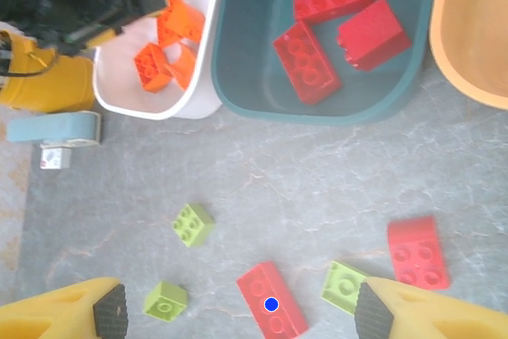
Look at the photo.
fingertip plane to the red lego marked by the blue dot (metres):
0.155
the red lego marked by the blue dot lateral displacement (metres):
right by 0.026
